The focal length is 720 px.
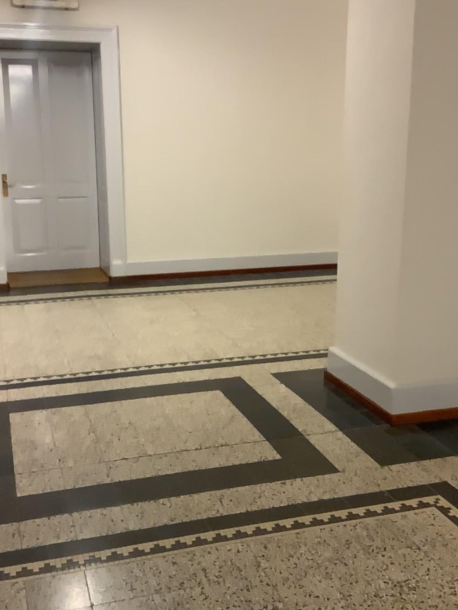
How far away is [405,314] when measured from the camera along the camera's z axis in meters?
3.70

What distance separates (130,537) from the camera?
8.96ft

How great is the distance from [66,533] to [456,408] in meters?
2.16

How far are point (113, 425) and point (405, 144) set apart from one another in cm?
204

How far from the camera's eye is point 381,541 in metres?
2.73

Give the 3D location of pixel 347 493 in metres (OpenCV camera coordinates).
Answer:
(0.50, 0.79, 3.06)

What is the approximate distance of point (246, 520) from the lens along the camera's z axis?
9.37 feet

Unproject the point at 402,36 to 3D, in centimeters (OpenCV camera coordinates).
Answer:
(84, -131, 351)

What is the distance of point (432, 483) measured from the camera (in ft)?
10.4

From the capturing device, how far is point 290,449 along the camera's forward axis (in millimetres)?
3481

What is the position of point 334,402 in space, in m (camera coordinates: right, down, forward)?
(0.59, 0.54, 4.09)

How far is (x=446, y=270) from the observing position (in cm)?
371

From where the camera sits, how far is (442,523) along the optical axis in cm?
285

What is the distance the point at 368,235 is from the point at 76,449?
6.21 feet

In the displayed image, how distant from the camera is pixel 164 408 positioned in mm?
3963
